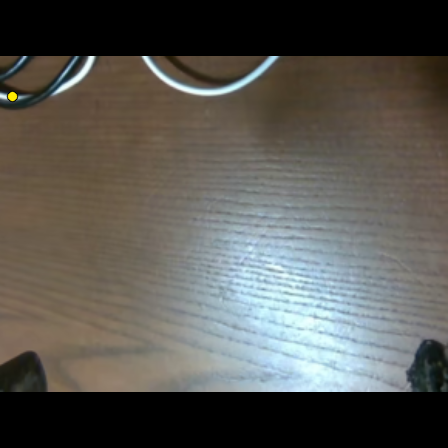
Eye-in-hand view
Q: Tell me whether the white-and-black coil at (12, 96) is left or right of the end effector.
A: Left
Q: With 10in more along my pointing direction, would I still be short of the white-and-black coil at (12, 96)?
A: No
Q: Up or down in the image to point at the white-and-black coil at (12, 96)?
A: Up
